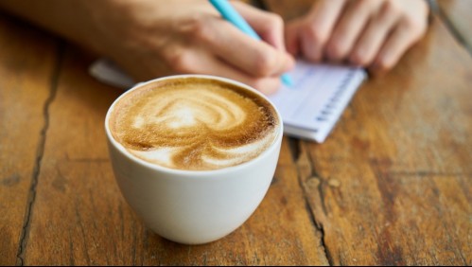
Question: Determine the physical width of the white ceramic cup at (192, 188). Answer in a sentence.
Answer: The white ceramic cup at (192, 188) has a width of 8.9 cm.

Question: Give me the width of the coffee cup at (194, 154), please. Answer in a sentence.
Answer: Measured across, the coffee cup at (194, 154) comes to 9.2 cm.

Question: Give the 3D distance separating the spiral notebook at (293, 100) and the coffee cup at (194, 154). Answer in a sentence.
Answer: The distance of the spiral notebook at (293, 100) from the coffee cup at (194, 154) is about 20.2 cm.

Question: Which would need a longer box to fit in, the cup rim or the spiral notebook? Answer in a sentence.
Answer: Size-wise, of the cup rim and the spiral notebook, the bigger one is the spiral notebook.

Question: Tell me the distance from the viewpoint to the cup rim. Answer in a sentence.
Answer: In camera coordinates, the cup rim has a depth of 44.5 cm.

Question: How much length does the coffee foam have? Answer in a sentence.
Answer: The true length of the coffee foam, not its pixel size, is 9.4 cm.

